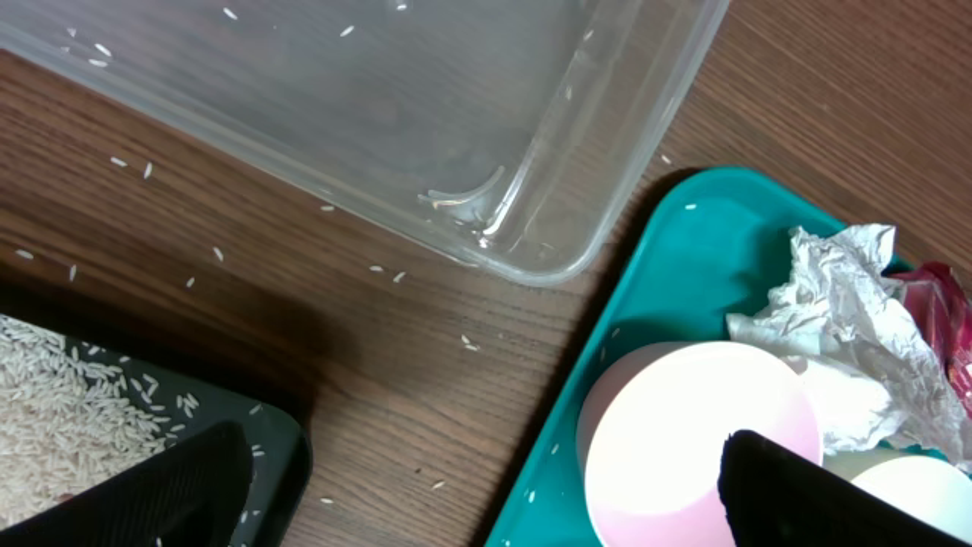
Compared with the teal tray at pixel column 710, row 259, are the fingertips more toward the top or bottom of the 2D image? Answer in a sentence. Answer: The fingertips are closer to the bottom edge than the teal tray at pixel column 710, row 259.
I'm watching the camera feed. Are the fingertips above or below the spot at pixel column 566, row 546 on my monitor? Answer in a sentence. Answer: The fingertips appear above the spot at pixel column 566, row 546 in the image.
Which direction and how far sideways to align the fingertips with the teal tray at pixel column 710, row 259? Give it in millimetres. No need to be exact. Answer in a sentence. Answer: The lateral move that lines the hand up with the teal tray is 120 millimeters to the right.
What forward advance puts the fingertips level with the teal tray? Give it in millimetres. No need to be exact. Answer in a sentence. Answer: Along the tool axis, the teal tray sits beyond the tool tip by 171 millimeters.
